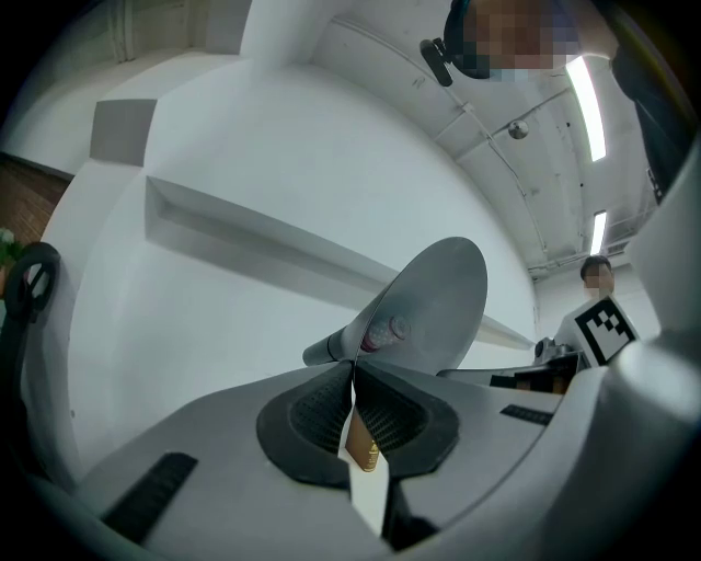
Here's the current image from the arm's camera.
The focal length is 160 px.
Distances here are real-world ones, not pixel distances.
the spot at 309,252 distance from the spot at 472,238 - 115.7 cm
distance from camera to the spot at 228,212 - 42.3 cm
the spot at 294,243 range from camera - 56.3 cm
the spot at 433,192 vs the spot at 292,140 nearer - The spot at 292,140
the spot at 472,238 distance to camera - 104.2 cm
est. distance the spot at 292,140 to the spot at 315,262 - 49.6 cm
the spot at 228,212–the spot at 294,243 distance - 24.1 cm
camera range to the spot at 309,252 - 61.2 cm
